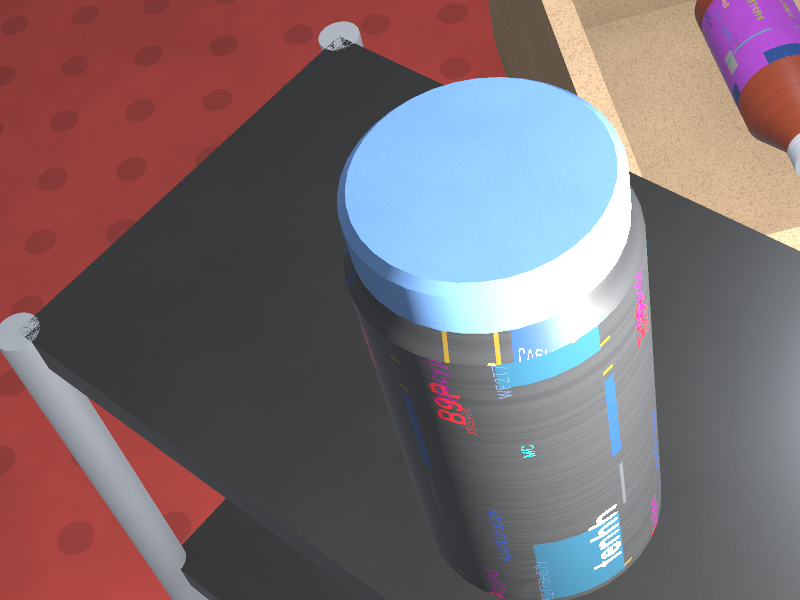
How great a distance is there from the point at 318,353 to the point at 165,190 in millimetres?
538

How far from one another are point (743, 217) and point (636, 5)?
0.626 feet

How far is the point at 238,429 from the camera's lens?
404 millimetres

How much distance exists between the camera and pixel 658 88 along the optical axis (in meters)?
0.903

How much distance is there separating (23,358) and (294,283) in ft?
0.290

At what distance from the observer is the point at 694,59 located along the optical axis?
2.995ft

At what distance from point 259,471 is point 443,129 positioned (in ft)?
0.487

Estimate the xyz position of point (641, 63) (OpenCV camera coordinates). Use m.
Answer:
(0.157, -0.154, 0.919)

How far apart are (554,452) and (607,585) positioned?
0.075 m

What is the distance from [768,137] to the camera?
82.7 centimetres

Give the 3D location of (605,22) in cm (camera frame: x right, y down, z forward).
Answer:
(13.8, -18.6, 94.7)

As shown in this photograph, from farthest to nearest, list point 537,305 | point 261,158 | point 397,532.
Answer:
point 261,158 > point 397,532 > point 537,305

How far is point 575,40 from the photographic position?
62.9 cm

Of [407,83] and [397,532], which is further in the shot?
[407,83]

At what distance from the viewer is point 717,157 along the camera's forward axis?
2.819 ft

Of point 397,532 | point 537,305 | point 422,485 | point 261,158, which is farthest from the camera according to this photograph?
point 261,158

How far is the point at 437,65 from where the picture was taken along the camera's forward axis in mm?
956

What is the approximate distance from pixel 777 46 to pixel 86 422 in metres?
0.516

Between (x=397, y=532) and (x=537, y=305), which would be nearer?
(x=537, y=305)

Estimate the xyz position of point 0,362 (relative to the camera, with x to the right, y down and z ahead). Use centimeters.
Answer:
(-24.5, 3.8, 86.5)

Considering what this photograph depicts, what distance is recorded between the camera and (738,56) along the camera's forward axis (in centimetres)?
84.2

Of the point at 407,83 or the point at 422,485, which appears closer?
the point at 422,485

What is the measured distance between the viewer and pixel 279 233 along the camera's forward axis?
17.58 inches
